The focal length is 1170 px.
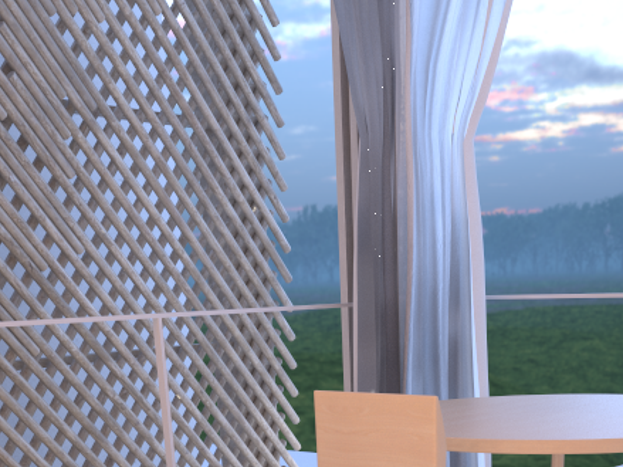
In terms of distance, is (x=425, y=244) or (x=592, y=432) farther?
(x=425, y=244)

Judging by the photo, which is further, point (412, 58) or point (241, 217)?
point (241, 217)

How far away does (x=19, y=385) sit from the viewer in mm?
4109

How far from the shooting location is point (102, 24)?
6037 mm

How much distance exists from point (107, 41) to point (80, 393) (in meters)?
1.11

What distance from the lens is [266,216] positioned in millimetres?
5239

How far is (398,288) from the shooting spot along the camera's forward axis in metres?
2.68

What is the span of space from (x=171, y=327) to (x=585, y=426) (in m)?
3.19

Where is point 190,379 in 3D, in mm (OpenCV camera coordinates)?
(-470, 512, 4782)

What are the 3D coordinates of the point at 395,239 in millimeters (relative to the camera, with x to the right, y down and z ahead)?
(173, 11, 2685)

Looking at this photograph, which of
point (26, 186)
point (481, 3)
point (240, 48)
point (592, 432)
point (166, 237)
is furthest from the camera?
point (240, 48)

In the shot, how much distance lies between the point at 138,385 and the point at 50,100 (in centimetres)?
192

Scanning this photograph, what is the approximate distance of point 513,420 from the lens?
176 centimetres

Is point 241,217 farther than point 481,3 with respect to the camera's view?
Yes

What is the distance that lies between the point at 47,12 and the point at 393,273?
2.14 metres

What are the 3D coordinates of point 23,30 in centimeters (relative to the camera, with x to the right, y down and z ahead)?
(-88, -55, 432)

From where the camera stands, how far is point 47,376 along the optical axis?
4200mm

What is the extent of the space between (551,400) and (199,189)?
3.02 m

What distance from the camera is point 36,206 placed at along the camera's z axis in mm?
4253

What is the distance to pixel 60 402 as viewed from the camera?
426 cm

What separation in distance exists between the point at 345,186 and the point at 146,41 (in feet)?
6.99

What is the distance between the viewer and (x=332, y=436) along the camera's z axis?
5.03 feet

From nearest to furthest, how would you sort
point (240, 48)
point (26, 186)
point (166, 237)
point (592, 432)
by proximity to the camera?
point (592, 432) → point (26, 186) → point (166, 237) → point (240, 48)
